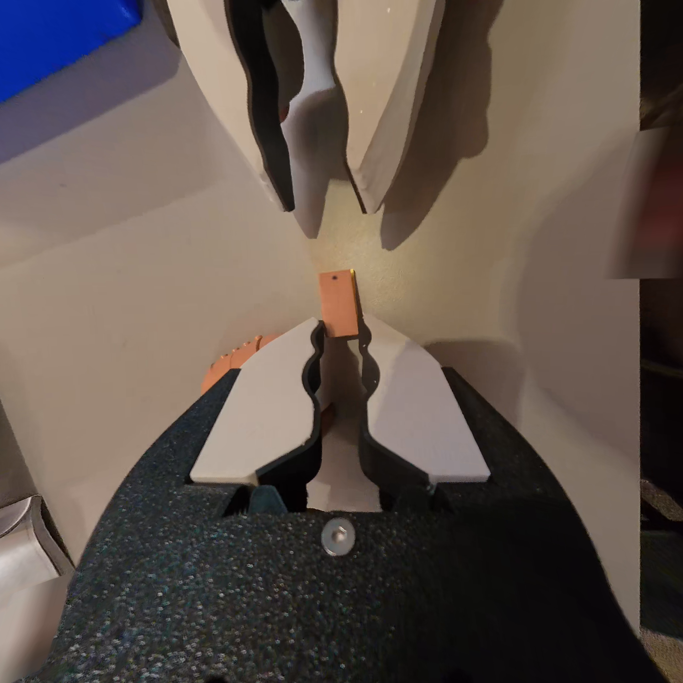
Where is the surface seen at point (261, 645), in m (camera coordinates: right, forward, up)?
(-0.011, 0.039, -0.041)

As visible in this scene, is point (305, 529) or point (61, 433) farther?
point (61, 433)

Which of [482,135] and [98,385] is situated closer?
[482,135]

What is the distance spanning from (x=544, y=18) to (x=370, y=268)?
4.81 inches

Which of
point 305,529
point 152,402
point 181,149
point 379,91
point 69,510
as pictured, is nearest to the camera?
point 305,529

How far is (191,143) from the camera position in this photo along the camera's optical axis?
0.519ft

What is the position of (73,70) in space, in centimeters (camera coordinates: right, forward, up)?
(-15.8, 16.9, 15.9)

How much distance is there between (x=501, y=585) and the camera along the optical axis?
0.044 m

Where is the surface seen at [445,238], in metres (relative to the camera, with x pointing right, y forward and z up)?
(0.049, 0.136, 0.049)

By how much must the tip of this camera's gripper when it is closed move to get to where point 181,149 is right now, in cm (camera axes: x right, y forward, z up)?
(-8.8, 1.6, 9.7)

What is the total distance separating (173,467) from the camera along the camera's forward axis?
6.5 centimetres

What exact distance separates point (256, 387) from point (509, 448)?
0.069 m

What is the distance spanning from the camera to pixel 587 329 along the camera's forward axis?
0.127 meters

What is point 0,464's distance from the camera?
0.218m

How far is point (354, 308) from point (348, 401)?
2.04 inches

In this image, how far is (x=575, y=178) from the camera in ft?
0.402

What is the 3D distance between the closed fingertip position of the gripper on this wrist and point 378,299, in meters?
0.023

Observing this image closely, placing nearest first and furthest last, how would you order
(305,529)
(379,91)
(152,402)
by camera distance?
(305,529)
(379,91)
(152,402)

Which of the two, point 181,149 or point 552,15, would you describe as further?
point 181,149

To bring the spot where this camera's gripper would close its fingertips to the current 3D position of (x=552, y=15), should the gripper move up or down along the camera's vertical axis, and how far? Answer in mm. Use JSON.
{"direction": "up", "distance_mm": 125}

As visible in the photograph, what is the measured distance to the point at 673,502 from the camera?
0.687 ft

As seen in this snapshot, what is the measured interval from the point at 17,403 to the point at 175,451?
0.240 metres

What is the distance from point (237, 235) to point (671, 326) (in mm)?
209

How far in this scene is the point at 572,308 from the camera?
128mm

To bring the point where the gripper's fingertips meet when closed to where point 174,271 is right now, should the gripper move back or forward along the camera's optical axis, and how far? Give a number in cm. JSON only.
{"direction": "forward", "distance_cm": 2.5}

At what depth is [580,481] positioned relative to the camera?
0.441ft

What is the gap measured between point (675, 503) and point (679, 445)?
0.096 meters
